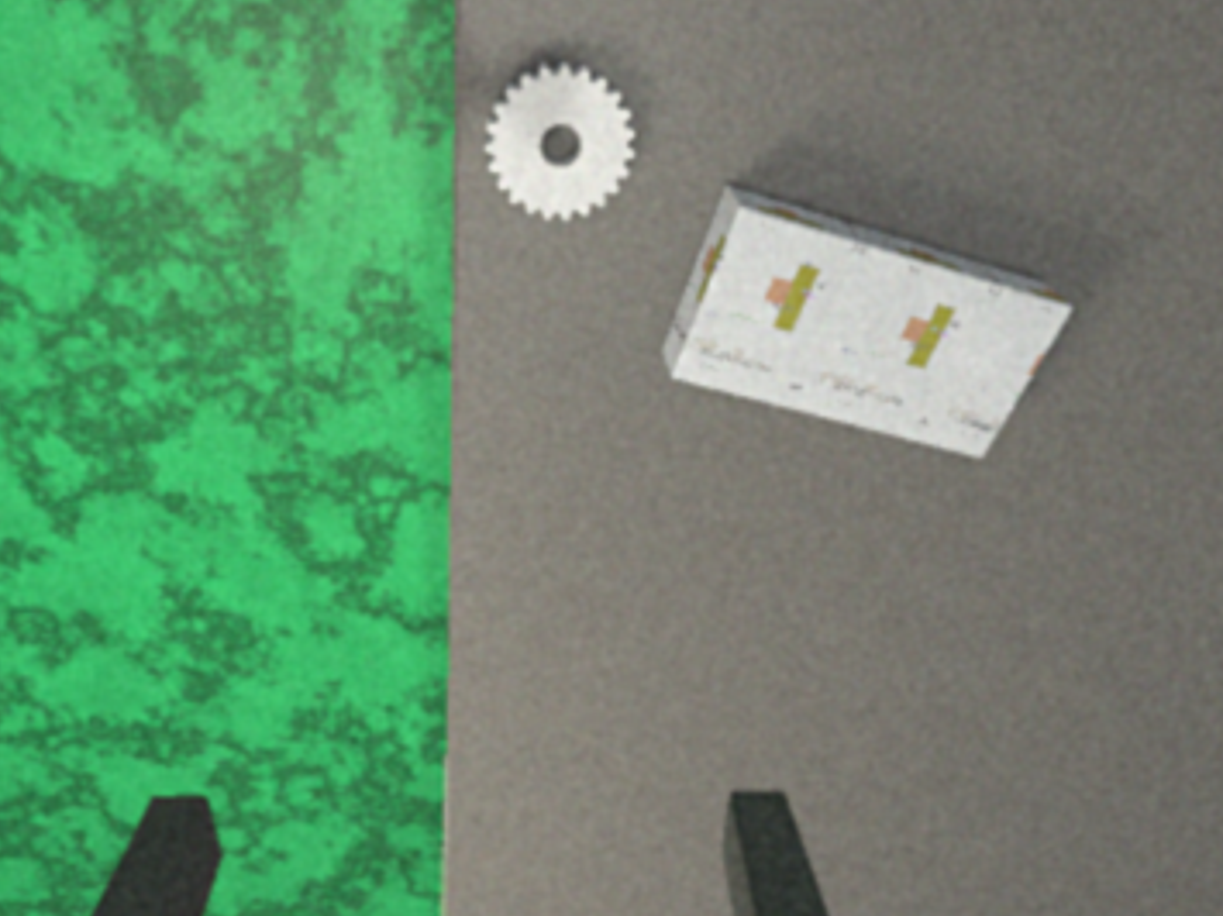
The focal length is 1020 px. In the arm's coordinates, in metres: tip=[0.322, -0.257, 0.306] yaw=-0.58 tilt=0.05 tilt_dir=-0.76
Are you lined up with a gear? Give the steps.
Gear: pixel (546, 111)
Spot straight below the gripper: (477, 203)
Error right in the picture ≈ 0.024 m
Error up in the picture ≈ 0.034 m
Picture right, in the arm's axes = (cos(yaw), sin(yaw)) = (cos(-0.58), sin(-0.58)) = (0.836, -0.548)
Picture up, in the arm's axes = (-sin(yaw), cos(yaw)) = (0.548, 0.836)
Move = error right · picture right + error up · picture up = 0.024 · (0.836, -0.548) + 0.034 · (0.548, 0.836) = (0.039, 0.015) m
Target = tip + move = (0.322, -0.257) + (0.039, 0.015) = (0.361, -0.242) m
Distance to move = √(0.039² + 0.015²) = 0.042 m
Lined up (within 0.02 m)? 0.042 ≥ 0.02, so no
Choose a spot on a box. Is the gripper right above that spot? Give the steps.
Box: pixel (859, 325)
Spot straight below the gripper: (477, 203)
Error right in the picture ≈ 0.141 m
Error up in the picture ≈ -0.040 m
Picture right, in the arm's axes = (cos(yaw), sin(yaw)) = (cos(-0.58), sin(-0.58)) = (0.836, -0.548)
Picture up, in the arm's axes = (-sin(yaw), cos(yaw)) = (0.548, 0.836)
Move = error right · picture right + error up · picture up = 0.141 · (0.836, -0.548) + (-0.040) · (0.548, 0.836) = (0.096, -0.111) m
Target = tip + move = (0.322, -0.257) + (0.096, -0.111) = (0.418, -0.368) m
Distance to move = √(0.096² + (-0.111)²) = 0.147 m
Lined up (within 0.02 m)? 0.147 ≥ 0.02, so no
